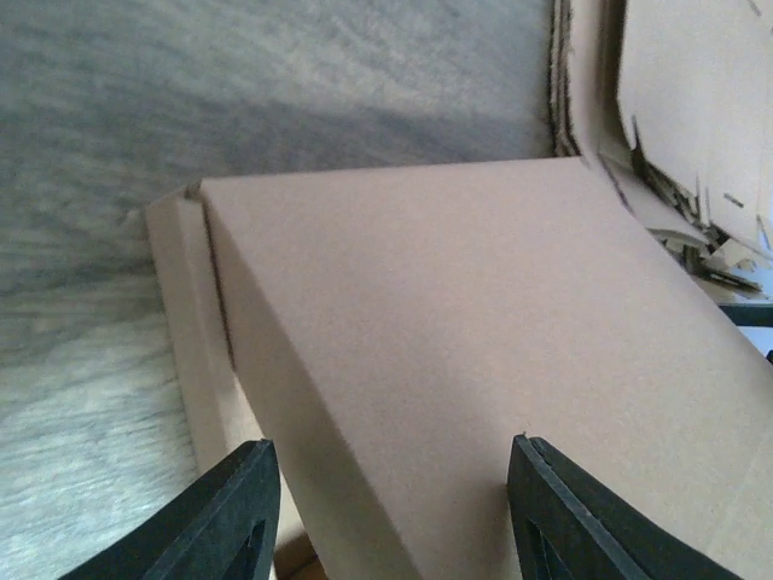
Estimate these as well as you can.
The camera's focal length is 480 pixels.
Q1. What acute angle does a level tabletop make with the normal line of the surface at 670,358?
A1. ~52°

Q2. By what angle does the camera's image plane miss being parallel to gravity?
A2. ~46°

